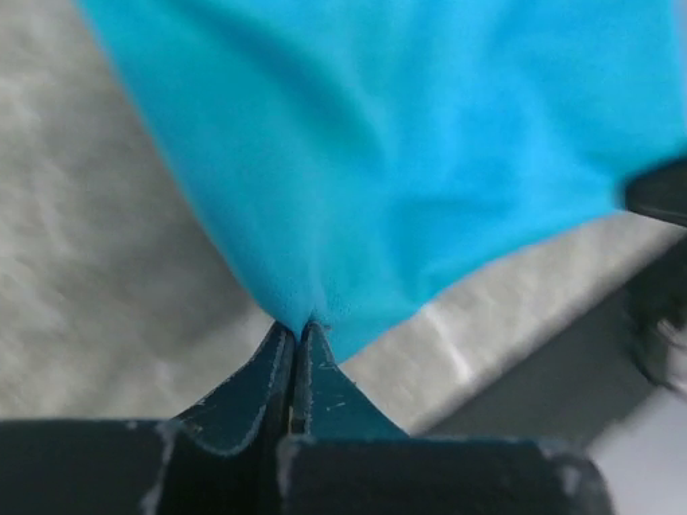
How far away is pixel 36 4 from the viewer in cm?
13.9

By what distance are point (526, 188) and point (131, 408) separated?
0.179 m

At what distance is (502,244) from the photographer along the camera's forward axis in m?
0.239

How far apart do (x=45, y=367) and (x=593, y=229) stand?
288 millimetres

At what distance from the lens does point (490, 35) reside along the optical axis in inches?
8.26

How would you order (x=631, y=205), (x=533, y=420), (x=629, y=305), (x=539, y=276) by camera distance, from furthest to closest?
(x=629, y=305)
(x=533, y=420)
(x=539, y=276)
(x=631, y=205)

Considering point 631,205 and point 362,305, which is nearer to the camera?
point 362,305

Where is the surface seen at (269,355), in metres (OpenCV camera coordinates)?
(-0.016, 0.021, 0.113)

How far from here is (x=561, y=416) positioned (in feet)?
1.096

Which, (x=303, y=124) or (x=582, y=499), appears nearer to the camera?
(x=582, y=499)

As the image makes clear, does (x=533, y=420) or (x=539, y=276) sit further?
(x=533, y=420)

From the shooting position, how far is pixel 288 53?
171mm

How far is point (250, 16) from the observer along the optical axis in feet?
0.530

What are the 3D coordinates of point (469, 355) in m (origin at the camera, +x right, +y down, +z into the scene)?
(0.065, 0.051, 0.274)

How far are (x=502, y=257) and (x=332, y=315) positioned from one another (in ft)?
0.393

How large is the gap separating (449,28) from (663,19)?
0.306 ft

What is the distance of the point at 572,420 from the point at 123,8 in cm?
33.7

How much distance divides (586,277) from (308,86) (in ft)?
0.728

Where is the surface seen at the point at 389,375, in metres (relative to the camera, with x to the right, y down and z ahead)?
(0.021, 0.055, 0.245)

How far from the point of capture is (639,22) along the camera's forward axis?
21.8cm

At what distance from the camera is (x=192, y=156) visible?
0.167 metres

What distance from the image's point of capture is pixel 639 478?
42.9 centimetres

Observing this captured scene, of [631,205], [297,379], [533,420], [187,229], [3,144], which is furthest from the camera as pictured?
[533,420]
